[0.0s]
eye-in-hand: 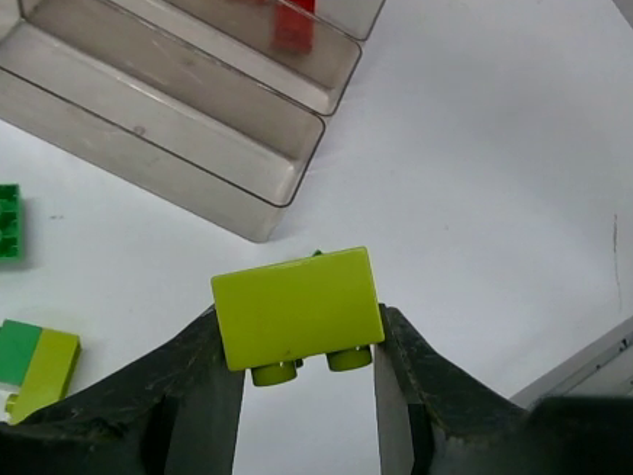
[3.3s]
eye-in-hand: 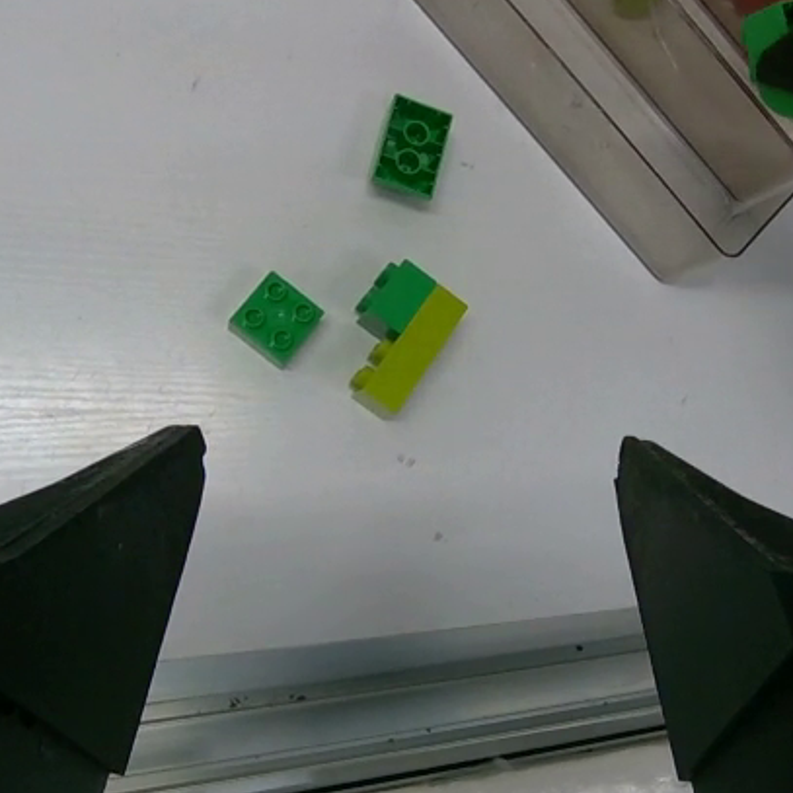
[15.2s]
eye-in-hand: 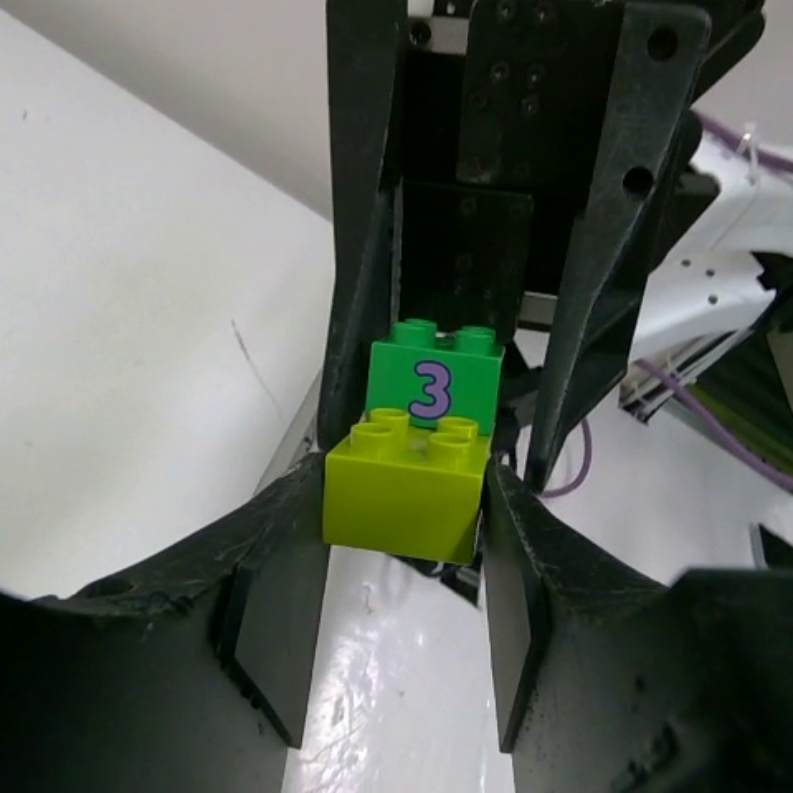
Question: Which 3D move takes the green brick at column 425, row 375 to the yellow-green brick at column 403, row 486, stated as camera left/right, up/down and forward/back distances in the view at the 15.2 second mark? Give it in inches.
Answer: 0.2 in to the left, 0.9 in down, 1.1 in back.

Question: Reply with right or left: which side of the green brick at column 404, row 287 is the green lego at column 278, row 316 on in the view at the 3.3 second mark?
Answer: Left.

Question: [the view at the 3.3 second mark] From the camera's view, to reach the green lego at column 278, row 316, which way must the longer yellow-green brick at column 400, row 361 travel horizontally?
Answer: Left.

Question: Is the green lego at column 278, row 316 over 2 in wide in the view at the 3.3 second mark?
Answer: No.

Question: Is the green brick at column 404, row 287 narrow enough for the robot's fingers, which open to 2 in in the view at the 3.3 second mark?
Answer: Yes.

